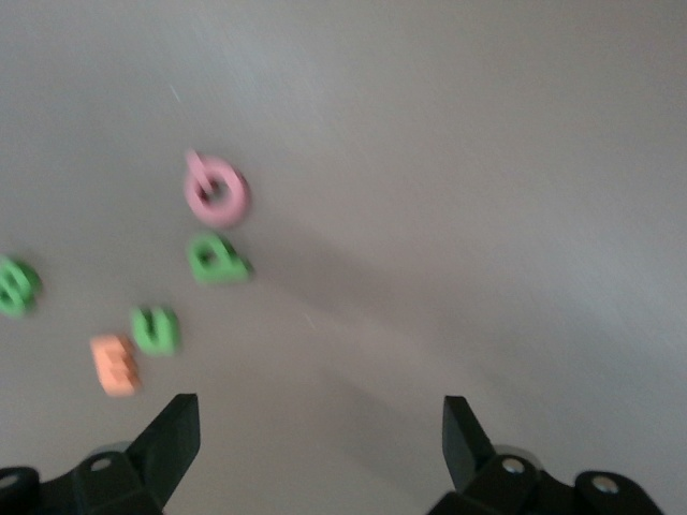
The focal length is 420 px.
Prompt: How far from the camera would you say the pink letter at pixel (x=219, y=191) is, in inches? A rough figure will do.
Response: It's roughly 9 in from the lens.

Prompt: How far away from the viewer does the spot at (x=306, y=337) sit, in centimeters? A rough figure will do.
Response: The camera is 24 cm from the spot at (x=306, y=337).

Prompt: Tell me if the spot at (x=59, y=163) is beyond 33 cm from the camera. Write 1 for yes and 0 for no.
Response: 0

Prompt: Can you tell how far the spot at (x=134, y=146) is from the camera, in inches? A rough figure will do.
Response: The depth is 9 in.

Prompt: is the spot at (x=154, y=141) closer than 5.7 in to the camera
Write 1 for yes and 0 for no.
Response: 0

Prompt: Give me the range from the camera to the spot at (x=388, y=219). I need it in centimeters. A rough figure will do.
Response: Close to 23 cm.

